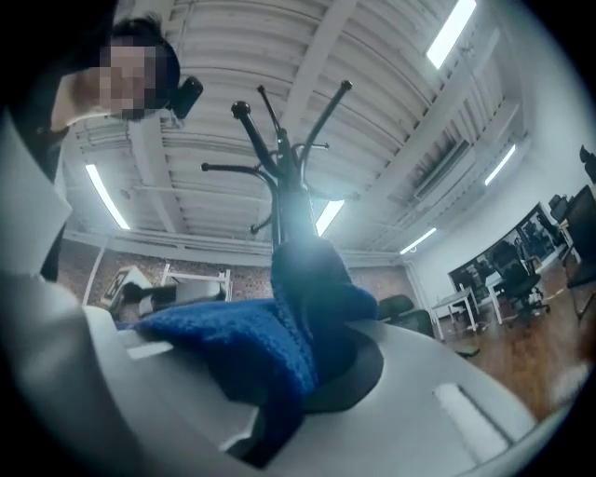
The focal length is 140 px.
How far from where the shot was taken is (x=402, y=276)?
13.872 ft

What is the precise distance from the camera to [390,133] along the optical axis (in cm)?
149.0

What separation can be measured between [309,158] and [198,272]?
2.801m

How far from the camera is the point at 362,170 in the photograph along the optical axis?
197.7 centimetres

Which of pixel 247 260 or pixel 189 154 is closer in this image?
pixel 189 154

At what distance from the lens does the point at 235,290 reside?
241.3cm

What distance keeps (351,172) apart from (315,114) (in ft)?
3.371

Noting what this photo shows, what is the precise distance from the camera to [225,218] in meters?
2.472

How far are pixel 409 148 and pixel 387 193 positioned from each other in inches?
30.15

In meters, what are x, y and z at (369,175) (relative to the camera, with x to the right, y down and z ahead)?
(1.113, -0.970, 2.068)

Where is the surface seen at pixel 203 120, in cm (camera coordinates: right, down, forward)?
(-110.9, -130.0, 113.7)

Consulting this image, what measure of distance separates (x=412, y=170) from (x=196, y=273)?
4.421 m

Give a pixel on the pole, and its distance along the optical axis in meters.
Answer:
(279, 186), 0.201 meters

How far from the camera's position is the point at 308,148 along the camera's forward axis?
0.752 feet

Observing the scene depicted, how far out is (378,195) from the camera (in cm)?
215.8

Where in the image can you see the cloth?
(270, 345)

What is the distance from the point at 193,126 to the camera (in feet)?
3.766

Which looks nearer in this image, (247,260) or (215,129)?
(215,129)

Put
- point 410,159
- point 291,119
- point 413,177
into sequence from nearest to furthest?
1. point 291,119
2. point 410,159
3. point 413,177
